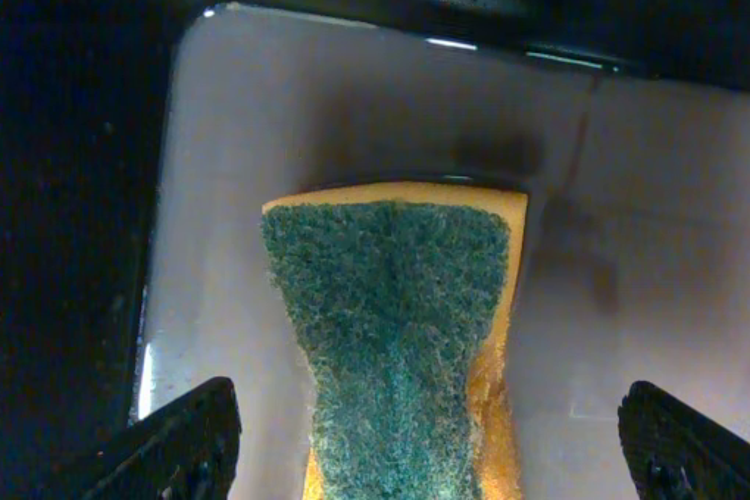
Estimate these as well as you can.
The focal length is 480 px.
Along the gripper's forward direction, how far do the fingertips have left to the black tray seen at (744,31)? Answer in metres. Digits only.
Answer:
0.026
How far forward along the tool axis does the sponge seen at (394,255) sit relative to the gripper's fingertips? Answer in metres. Digits only.
Answer:
0.012
wrist cam: the black tray seen at (744,31) above or below the jaws' center line, how far
Answer in metres. Digits only. Positive means down.
Answer:
-0.068
How far should the hand move laterally to line up with the black tray seen at (744,31)? Answer in metres. Digits only. Positive means left.
Answer:
-0.060
